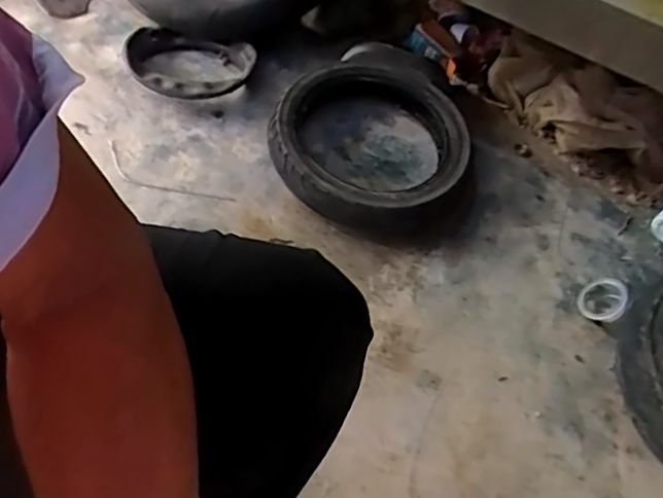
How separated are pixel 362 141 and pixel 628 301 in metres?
0.52

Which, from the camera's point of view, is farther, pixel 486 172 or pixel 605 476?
pixel 486 172

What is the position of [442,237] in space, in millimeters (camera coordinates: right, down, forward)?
(182, -19, 1009)

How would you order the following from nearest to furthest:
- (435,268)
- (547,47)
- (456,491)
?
1. (456,491)
2. (435,268)
3. (547,47)

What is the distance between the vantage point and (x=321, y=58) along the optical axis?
1.25 m

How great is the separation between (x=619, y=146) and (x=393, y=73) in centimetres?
42.1

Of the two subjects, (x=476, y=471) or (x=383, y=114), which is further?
(x=383, y=114)

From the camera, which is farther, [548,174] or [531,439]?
[548,174]

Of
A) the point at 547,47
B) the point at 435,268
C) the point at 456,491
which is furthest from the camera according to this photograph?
the point at 547,47

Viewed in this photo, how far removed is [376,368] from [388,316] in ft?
0.30

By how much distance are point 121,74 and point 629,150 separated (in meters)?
0.92

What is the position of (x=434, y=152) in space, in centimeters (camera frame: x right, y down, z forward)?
(19.1, -17.8, 113.4)

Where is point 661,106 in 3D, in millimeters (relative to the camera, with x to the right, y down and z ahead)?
(590, -255, 1096)

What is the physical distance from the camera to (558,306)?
38.84 inches

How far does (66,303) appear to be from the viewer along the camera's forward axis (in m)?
0.27

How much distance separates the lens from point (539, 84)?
1185 mm

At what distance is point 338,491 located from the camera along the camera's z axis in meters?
0.78

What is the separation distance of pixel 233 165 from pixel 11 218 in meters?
0.82

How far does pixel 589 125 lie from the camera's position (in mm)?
1070

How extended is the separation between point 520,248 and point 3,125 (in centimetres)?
92.8

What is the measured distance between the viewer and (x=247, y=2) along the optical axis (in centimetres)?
120.8

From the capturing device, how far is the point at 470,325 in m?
0.94

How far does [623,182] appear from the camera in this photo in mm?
1109
